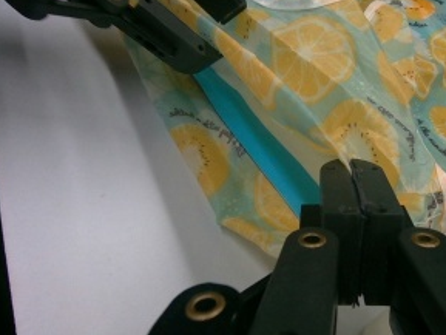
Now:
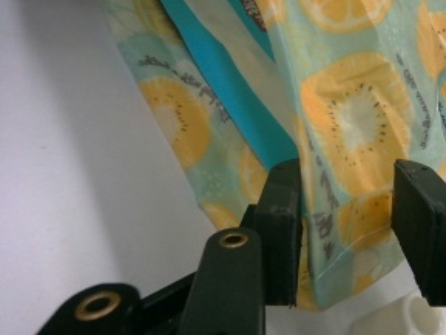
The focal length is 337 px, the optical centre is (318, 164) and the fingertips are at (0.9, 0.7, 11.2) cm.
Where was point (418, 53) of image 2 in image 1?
[387, 92]
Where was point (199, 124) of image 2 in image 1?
[219, 159]
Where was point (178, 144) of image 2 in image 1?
[202, 177]
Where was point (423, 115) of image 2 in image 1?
[405, 133]
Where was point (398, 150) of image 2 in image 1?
[388, 163]
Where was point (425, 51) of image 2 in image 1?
[393, 89]
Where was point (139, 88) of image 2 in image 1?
[170, 135]
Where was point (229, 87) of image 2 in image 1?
[244, 126]
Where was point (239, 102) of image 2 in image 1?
[254, 138]
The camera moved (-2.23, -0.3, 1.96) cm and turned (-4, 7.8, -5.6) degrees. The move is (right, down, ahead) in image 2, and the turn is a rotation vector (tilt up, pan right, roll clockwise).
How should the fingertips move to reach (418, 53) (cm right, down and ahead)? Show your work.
In image 1: (387, 92)
Lens distortion: small
Without the rotation = (387, 92) rotated by (4, -7.8, 5.6) degrees = (349, 74)
Disparity in x = 349 - 418 = -69 px
Pixels from centre = 349 - 318 = 31 px
Depth = (focal length * move right - pixels from centre * move ahead) / disparity = (337 * (-2.23) - 31 * 1.96) / (-69) = (-751.51 - 60.76) / (-69) = -812.27 / (-69) = 11.8 cm
Right of the camera = (x - centre x) * depth / focal length = (418 - 318) * 11.8 / 337 = 3.5 cm
Down from the camera = (y - centre y) * depth / focal length = (53 - 164) * 11.8 / 337 = -3.9 cm
Offset = (right, down, depth) - fingertips = (3.5, -3.9, 11.8) - (0.9, 0.7, 11.2) = (2.6, -4.6, 0.6) cm
If I closed now, would that point be between the fingertips? no
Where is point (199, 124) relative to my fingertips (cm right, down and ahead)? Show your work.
In image 1: (219, 159)
Lens distortion: small
Without the rotation = (219, 159) rotated by (4, -7.8, 5.6) degrees = (168, 122)
Disparity in x = 168 - 199 = -31 px
Pixels from centre = 168 - 318 = -150 px
Depth = (focal length * move right - pixels from centre * move ahead) / disparity = (337 * (-2.23) - (-150) * 1.96) / (-31) = (-751.51 - (-294)) / (-31) = -457.51 / (-31) = 14.8 cm
Right of the camera = (x - centre x) * depth / focal length = (199 - 318) * 14.8 / 337 = -5.2 cm
Down from the camera = (y - centre y) * depth / focal length = (124 - 164) * 14.8 / 337 = -1.8 cm
Offset = (right, down, depth) - fingertips = (-5.2, -1.8, 14.8) - (0.9, 0.7, 11.2) = (-6.1, -2.5, 3.6) cm
If I closed now, would that point be between the fingertips? no
